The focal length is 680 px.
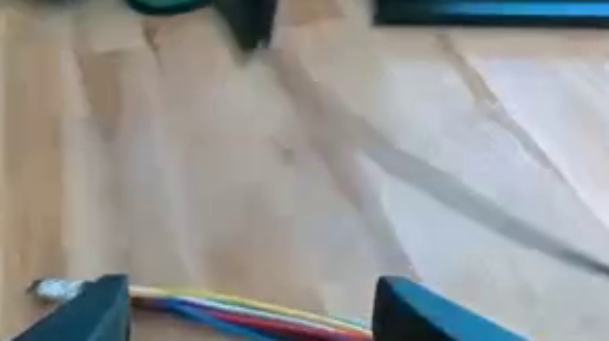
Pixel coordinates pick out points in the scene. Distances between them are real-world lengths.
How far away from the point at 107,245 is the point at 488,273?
163mm

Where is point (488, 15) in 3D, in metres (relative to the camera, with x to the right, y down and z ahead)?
(0.105, -0.091, 0.422)

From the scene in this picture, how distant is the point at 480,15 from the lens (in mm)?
422

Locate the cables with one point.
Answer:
(250, 316)

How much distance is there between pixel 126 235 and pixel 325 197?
94mm

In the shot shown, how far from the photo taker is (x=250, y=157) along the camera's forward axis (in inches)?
13.35

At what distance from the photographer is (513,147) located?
13.69 inches

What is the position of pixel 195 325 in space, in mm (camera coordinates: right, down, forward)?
(-44, 62, 267)

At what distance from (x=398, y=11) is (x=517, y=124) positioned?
11.4 centimetres

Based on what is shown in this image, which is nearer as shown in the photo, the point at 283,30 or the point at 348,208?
the point at 348,208

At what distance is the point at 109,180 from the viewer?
1.065 feet

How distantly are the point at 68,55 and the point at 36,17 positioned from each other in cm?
5.6

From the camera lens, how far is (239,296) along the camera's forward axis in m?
0.279

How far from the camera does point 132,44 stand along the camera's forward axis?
412 mm

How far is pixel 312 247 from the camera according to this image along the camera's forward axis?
299mm

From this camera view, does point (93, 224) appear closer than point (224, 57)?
Yes

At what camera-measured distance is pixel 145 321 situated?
267mm

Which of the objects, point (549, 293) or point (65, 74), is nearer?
point (549, 293)
